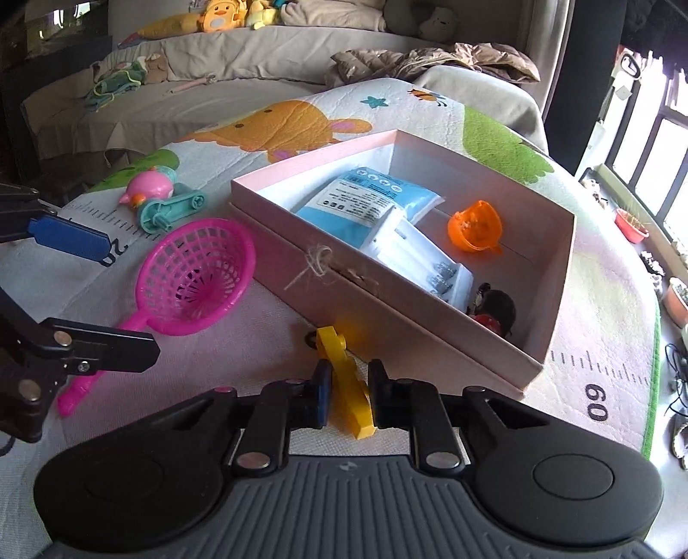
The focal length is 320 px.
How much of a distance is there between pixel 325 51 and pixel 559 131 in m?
0.97

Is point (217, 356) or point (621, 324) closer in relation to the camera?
point (217, 356)

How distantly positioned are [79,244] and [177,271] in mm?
72

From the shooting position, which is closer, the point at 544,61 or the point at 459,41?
the point at 544,61

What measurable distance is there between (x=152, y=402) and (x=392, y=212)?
0.584 feet

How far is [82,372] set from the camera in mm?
83

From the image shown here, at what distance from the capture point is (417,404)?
0.08 metres

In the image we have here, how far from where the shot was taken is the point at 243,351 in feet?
0.59

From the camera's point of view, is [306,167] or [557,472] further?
[306,167]

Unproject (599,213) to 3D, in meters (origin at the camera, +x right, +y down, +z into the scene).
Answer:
(0.367, -0.112, 0.353)

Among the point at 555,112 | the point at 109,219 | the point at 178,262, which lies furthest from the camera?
the point at 555,112

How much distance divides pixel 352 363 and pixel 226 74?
5.350ft

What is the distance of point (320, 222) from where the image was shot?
217mm

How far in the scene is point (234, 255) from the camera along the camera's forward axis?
0.19 metres

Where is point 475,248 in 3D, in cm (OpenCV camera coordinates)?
(10.6, -3.5, 25.0)

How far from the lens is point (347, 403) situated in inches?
5.50

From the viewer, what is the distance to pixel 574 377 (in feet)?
0.61

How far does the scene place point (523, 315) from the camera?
0.725ft

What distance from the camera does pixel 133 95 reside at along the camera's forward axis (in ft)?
3.43

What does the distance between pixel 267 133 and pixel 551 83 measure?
830mm

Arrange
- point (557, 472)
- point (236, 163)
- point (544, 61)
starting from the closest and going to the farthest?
point (557, 472) → point (236, 163) → point (544, 61)

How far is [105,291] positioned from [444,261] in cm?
24.9

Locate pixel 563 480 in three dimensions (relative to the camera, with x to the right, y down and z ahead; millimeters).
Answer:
(41, 36, 43)
